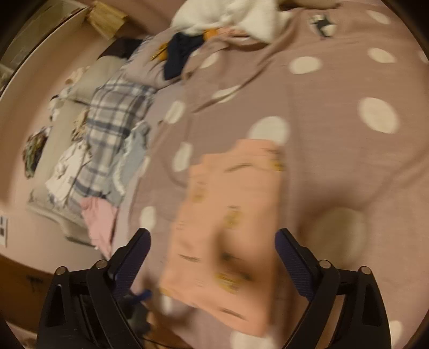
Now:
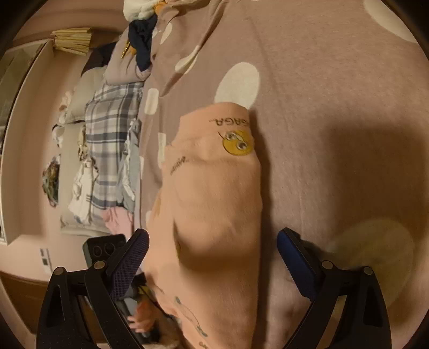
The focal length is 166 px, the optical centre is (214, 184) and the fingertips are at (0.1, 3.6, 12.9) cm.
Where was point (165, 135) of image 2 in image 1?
[190, 145]
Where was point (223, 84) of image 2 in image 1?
[258, 127]
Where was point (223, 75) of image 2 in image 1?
[257, 119]
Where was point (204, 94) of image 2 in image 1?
[237, 128]
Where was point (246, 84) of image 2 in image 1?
[276, 133]
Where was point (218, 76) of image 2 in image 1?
[252, 119]
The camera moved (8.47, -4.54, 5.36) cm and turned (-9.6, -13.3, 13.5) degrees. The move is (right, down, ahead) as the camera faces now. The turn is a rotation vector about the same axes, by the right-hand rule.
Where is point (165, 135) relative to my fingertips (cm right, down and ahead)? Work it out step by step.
Match in image 1: (190, 145)
Lens distortion: small
With the camera's turn undone = (190, 145) rotated by (9.6, 13.3, -13.5) degrees = (216, 118)
Disparity in x = 216 - 165 = 51 px
Pixels from centre = 216 - 214 = 2 px
Depth = (focal length × move right - pixels from centre × move ahead) / disparity = (166 × 8.47 - 2 × 5.36) / 51 = (1406.02 - 10.72) / 51 = 1395.3 / 51 = 27.4 cm
Right of the camera ≈ -8.6 cm
Down from the camera ≈ -8.7 cm
Offset = (right, down, depth) - fingertips = (-8.6, -8.7, 27.4) - (0.1, 3.6, 12.9) = (-8.7, -12.3, 14.5) cm
If I closed now, would that point be between the fingertips? no
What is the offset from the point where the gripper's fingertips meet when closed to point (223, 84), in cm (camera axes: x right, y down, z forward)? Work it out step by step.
Match in image 1: (258, 127)
Lens distortion: large, but it mostly cancels out here
With the camera's turn undone = (258, 127) rotated by (9.6, 13.3, -13.5) degrees = (287, 71)
Disparity in x = 287 - 223 = 64 px
Pixels from centre = 287 - 214 = 73 px
Depth = (focal length × move right - pixels from centre × move ahead) / disparity = (166 × 8.47 - 73 × 5.36) / 64 = (1406.02 - 391.28) / 64 = 1014.74 / 64 = 15.9 cm
Right of the camera ≈ 1.1 cm
Down from the camera ≈ -11.0 cm
Offset = (right, down, depth) - fingertips = (1.1, -11.0, 15.9) - (0.1, 3.6, 12.9) = (1.0, -14.6, 3.0) cm
If I closed now, would that point be between the fingertips? no
